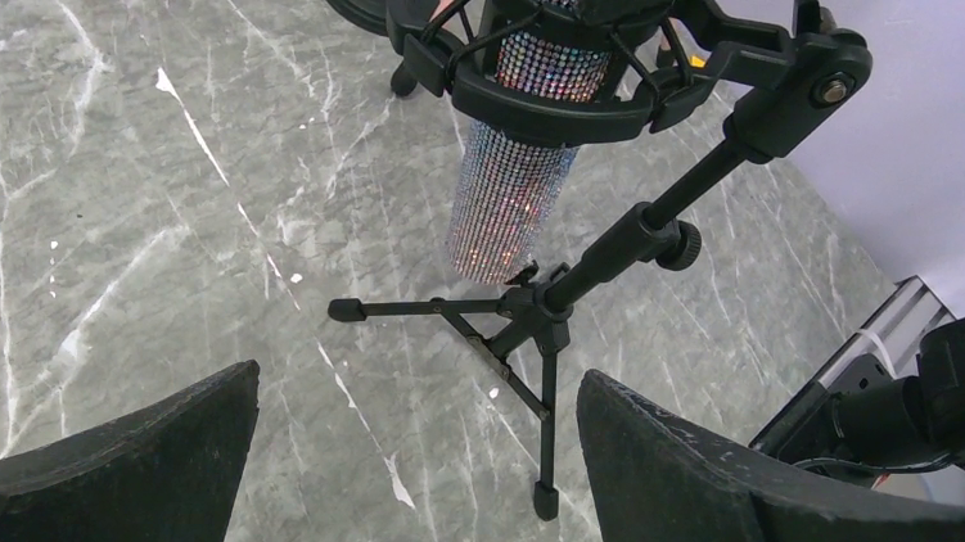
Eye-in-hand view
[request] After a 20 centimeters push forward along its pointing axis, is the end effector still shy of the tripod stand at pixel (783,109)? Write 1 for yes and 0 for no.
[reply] 0
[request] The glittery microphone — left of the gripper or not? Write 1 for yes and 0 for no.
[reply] 0
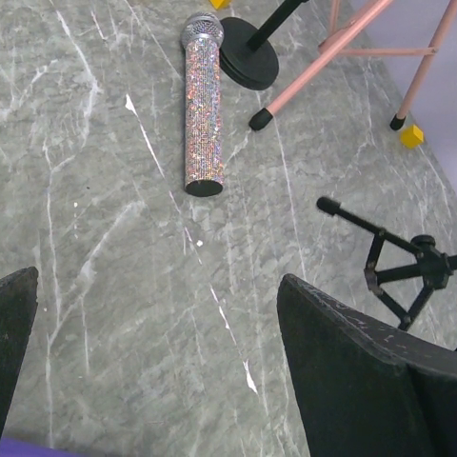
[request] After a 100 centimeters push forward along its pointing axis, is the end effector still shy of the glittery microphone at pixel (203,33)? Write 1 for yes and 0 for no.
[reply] 0
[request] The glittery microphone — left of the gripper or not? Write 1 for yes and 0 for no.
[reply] 0
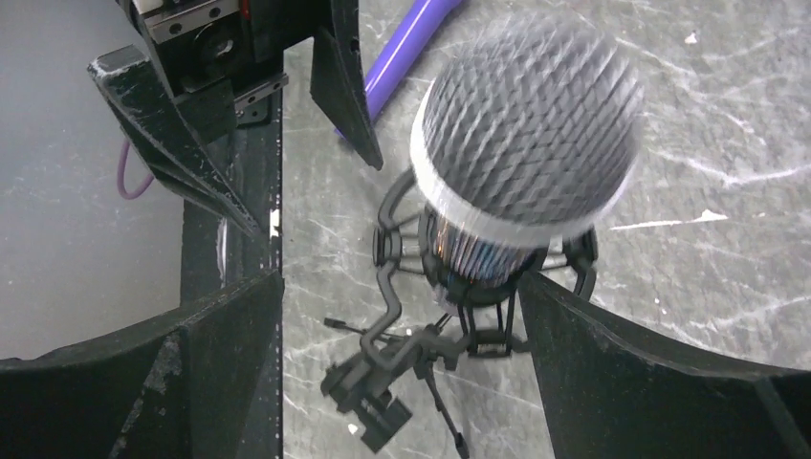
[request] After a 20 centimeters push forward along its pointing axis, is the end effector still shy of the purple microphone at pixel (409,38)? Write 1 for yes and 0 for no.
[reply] 1
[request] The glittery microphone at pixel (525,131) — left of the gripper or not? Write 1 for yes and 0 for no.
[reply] 0
